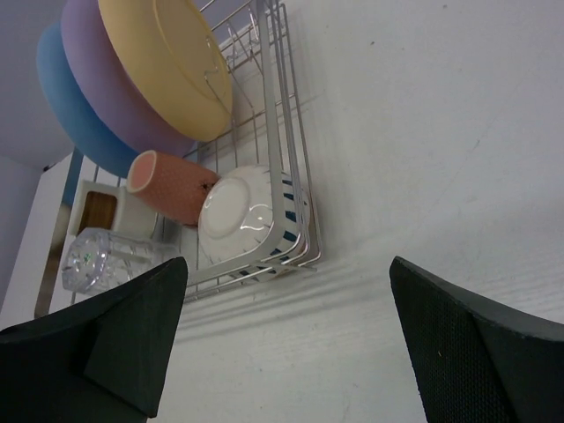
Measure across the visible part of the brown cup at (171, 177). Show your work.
Actual size ≈ 5.5 cm
Edge pixels: (156, 210), (181, 158)
Size in pixels = sqrt((181 - 156)^2 + (210 - 158)^2) = 58 px
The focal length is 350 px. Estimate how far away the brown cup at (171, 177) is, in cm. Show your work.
Depth = focal length * actual size / size in pixels = 350 * 5.5 / 58 = 33.2 cm
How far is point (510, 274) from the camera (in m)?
0.231
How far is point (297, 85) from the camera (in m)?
0.419
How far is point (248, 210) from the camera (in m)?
0.278
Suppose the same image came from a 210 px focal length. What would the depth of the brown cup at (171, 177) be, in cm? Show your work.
Depth = focal length * actual size / size in pixels = 210 * 5.5 / 58 = 19.9 cm
